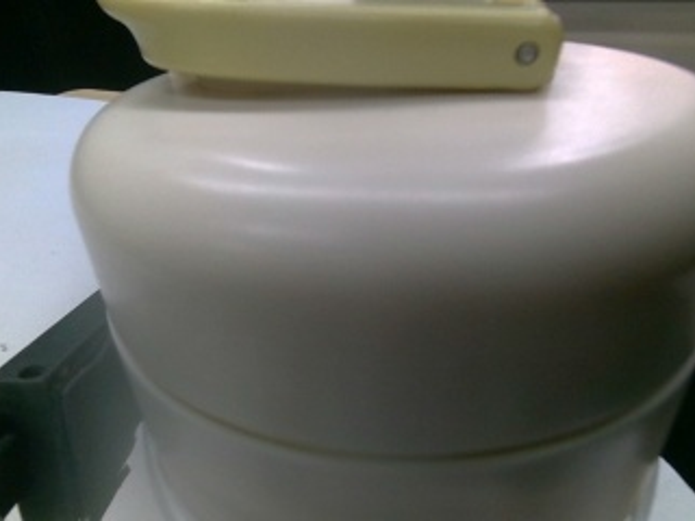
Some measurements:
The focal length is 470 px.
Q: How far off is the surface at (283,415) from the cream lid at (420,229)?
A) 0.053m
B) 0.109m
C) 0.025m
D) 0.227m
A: C)
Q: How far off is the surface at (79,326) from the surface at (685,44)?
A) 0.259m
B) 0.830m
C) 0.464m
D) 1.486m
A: D)
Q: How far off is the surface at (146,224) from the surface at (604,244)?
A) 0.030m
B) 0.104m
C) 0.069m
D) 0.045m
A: D)
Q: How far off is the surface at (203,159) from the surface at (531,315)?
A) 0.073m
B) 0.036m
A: B)
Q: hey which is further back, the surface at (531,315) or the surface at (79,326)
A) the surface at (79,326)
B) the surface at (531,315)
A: A)
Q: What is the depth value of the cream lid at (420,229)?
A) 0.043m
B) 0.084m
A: A)
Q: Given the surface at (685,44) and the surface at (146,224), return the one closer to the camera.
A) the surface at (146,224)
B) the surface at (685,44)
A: A)
